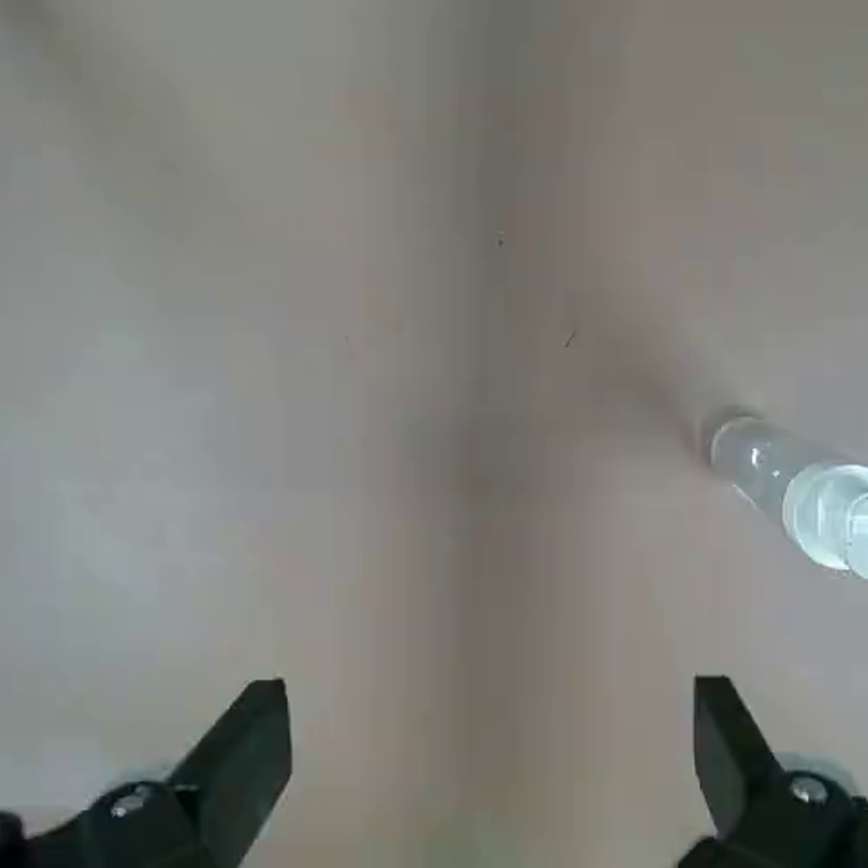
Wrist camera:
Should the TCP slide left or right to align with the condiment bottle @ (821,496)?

right

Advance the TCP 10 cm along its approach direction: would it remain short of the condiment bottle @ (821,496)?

yes

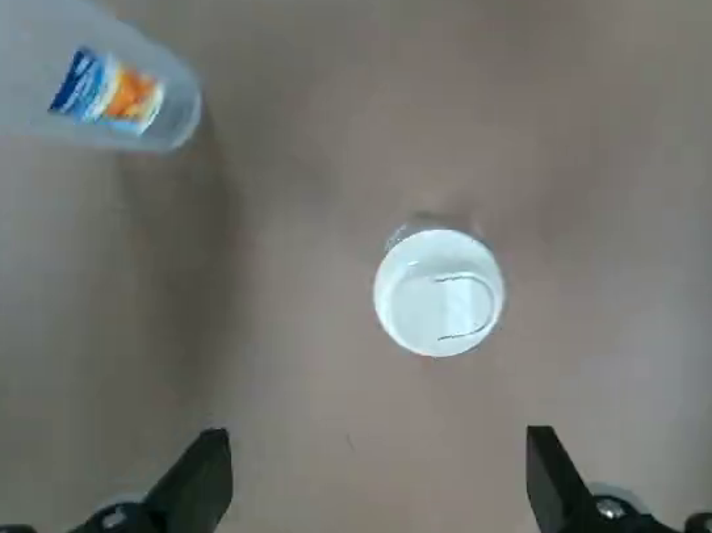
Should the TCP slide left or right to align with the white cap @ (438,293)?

right

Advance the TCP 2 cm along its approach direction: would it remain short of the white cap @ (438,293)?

yes

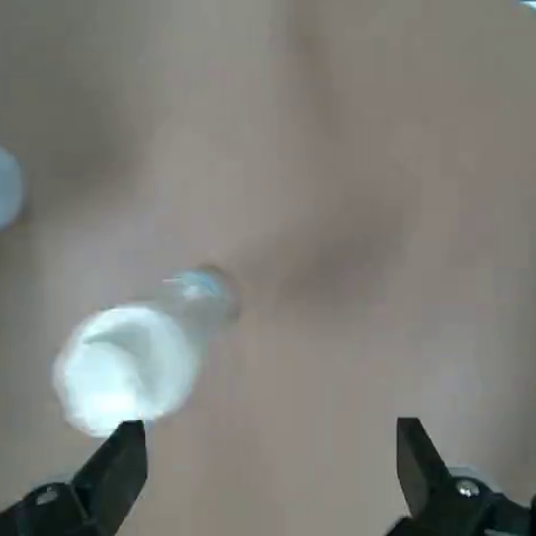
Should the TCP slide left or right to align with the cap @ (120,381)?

left

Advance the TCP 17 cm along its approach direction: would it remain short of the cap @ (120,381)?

no

